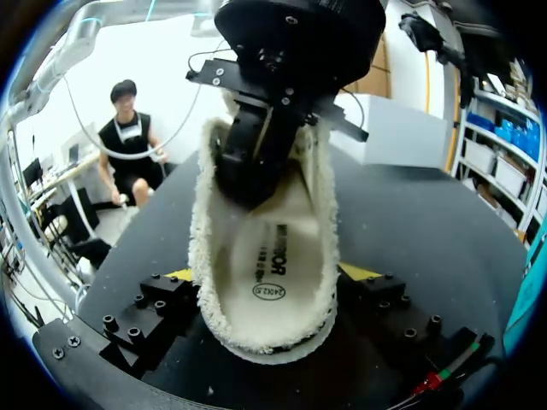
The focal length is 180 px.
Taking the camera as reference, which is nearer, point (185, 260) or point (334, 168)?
point (185, 260)

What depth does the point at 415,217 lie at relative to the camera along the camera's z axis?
6.82 inches

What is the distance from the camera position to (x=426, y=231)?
0.492 feet

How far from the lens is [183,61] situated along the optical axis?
1033mm

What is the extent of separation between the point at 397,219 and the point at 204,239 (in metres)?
0.197

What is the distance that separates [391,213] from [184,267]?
227mm

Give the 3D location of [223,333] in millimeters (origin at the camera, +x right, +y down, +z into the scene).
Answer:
(-22, 56, 60)

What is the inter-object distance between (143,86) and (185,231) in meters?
1.790

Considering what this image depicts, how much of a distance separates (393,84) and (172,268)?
1.900m

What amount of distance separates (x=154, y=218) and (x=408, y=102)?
71.77 inches

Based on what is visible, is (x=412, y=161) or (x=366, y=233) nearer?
(x=366, y=233)

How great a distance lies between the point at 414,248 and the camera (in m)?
0.132

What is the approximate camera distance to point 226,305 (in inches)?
2.97

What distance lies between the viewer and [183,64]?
1.046m

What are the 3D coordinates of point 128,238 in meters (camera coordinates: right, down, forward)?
(-0.171, 0.043, 0.158)

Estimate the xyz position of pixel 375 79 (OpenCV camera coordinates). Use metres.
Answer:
(0.866, -1.058, 1.100)

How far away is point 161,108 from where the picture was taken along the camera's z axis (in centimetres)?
122.7

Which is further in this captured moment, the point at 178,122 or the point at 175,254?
the point at 178,122

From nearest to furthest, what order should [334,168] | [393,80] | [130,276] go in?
[130,276] → [334,168] → [393,80]

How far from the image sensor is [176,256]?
0.463 feet

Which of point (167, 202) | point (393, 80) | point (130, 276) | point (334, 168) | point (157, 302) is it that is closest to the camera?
point (157, 302)

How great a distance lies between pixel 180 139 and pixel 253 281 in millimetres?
1677

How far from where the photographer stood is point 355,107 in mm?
306
